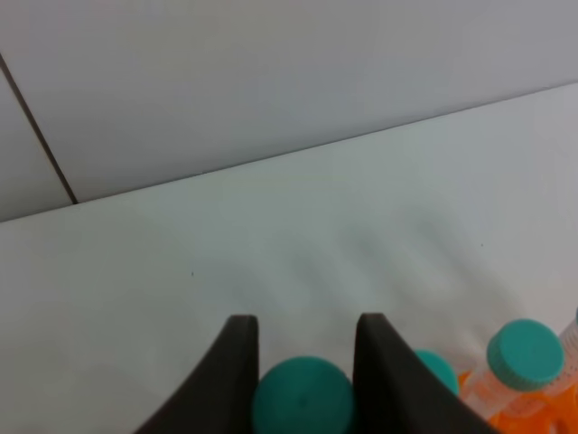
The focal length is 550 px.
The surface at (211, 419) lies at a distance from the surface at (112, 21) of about 0.240 metres.
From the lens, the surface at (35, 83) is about 0.289 metres away.
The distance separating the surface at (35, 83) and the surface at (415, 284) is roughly 0.237 metres.
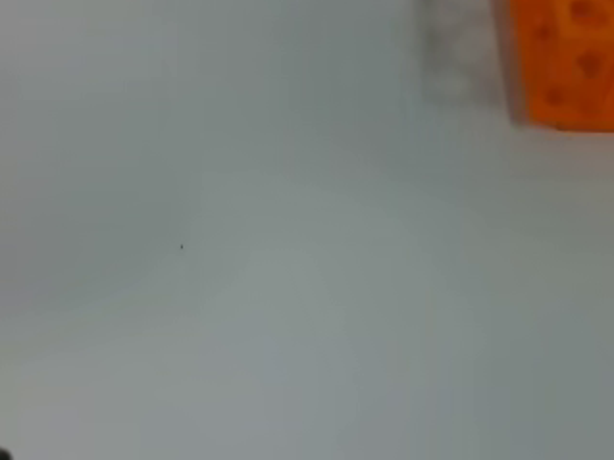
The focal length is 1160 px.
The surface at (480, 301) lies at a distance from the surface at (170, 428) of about 0.124 metres.
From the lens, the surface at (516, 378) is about 0.419 metres away.
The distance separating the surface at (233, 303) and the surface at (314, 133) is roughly 0.086 metres.
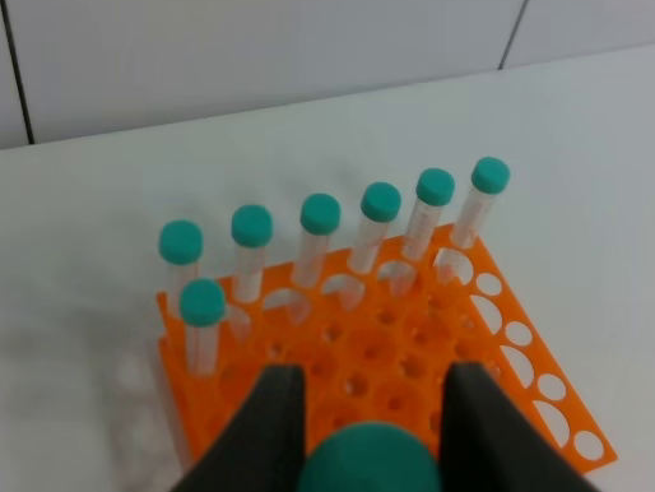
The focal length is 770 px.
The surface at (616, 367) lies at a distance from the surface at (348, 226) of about 0.210 metres.
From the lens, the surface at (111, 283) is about 0.504 metres away.
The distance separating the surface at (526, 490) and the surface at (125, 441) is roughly 0.389 metres.
